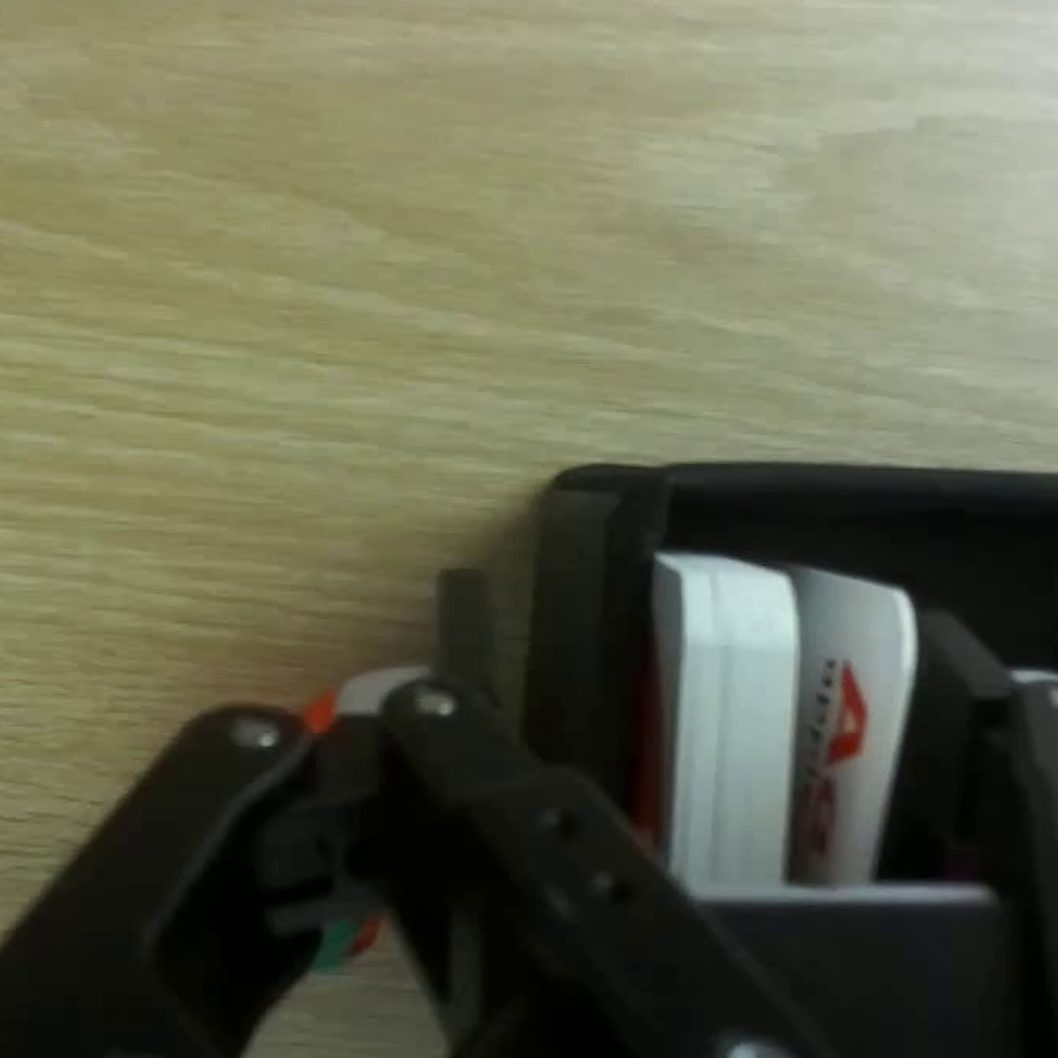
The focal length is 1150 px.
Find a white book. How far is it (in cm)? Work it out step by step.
Position in the image: (724, 602)
Edge pixels: (660, 719), (796, 719)
Apparent size = 796 − 660 = 136 px
Physical size ≈ 1.8 cm
Distance from the camera = focal length × physical size / apparent size = 1150 × 1.8 / 136 = 15.2 cm
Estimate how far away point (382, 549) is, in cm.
22.2
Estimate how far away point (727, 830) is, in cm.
15.5
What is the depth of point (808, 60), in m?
0.228
